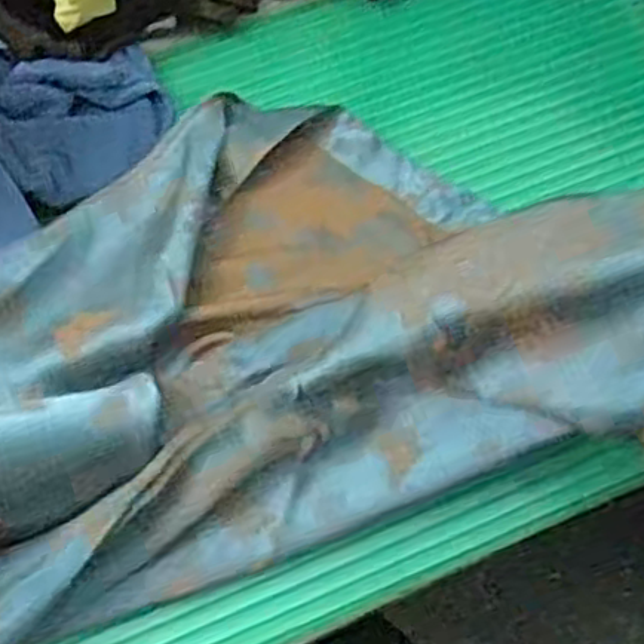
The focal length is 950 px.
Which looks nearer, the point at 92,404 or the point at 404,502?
the point at 92,404

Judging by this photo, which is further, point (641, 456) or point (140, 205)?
point (140, 205)

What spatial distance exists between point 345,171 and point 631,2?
0.269 metres

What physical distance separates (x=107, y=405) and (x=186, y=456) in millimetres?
57

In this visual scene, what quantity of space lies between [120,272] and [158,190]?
0.065 meters

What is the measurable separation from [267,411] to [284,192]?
17.3 centimetres

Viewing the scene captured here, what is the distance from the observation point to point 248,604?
52.2 cm

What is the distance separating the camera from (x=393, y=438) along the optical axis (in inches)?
21.72

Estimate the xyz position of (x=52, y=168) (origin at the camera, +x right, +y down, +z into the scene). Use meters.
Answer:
(-0.176, -0.100, 0.599)

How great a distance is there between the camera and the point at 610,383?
52.4 cm

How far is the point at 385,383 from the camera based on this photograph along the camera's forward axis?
0.553 metres

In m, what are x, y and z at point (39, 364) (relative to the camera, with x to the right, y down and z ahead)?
(-0.166, 0.025, 0.540)

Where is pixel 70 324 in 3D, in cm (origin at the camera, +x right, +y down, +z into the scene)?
(-14.9, 0.2, 54.9)

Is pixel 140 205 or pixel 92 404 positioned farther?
pixel 140 205

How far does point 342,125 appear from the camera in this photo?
2.161ft

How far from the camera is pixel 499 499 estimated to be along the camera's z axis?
21.66 inches

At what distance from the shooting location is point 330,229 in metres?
0.628

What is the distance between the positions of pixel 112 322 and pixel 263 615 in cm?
18.5

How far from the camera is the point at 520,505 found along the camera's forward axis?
54.9cm

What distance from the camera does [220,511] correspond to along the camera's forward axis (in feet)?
1.777

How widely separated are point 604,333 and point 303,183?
223mm
